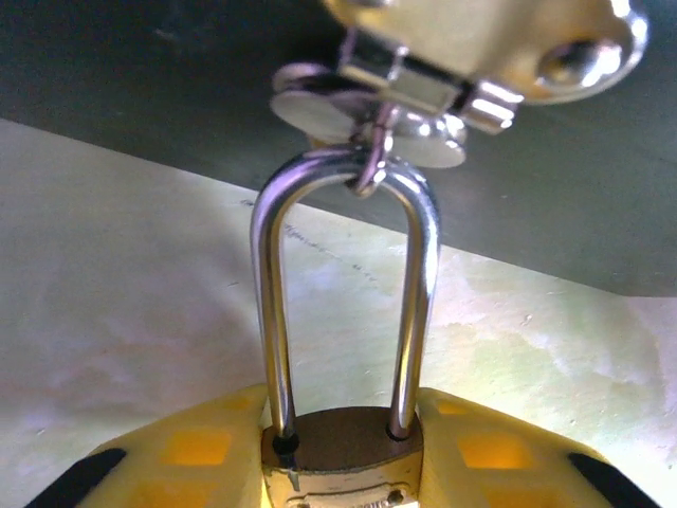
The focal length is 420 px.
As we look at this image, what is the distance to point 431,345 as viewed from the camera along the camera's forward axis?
11.0 centimetres

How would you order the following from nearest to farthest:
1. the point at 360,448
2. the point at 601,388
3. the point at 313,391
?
the point at 360,448 < the point at 313,391 < the point at 601,388

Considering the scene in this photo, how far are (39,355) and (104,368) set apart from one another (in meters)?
0.013

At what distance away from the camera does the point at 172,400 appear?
91 mm

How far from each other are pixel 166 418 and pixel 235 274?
3.5 centimetres

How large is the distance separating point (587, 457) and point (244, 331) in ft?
0.229

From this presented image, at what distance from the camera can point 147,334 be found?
9.1 cm

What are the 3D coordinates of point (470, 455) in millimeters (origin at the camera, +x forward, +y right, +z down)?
(69, 22, 34)

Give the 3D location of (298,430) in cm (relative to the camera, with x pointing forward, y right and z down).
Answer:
(8.2, -0.8, 3.5)

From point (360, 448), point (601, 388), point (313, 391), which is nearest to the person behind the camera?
point (360, 448)

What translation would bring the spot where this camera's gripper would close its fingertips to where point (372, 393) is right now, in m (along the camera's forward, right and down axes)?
(0.009, 0.008, 0.005)

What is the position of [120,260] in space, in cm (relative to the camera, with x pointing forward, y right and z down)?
(9.0, -4.8, 0.2)

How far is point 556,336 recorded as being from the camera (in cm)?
12.2

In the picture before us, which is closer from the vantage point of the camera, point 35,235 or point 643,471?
point 35,235

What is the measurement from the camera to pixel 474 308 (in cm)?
11.5

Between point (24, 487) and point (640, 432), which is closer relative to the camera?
point (24, 487)

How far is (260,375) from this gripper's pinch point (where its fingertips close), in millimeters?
19

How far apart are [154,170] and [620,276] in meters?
0.123

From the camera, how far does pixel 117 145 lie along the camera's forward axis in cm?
8.8

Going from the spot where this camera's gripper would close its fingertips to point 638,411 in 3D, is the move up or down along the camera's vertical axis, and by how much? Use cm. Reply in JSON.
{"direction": "down", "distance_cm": 2.0}

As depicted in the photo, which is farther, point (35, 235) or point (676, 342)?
point (676, 342)

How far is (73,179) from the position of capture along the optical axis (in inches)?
3.49

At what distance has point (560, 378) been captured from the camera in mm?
122

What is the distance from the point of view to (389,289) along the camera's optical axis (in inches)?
4.25

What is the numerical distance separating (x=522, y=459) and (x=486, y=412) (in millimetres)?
14

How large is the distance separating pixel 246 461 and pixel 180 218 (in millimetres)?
56

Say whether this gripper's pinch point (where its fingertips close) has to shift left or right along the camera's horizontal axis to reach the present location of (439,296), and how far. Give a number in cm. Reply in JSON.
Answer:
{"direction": "right", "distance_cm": 2.6}
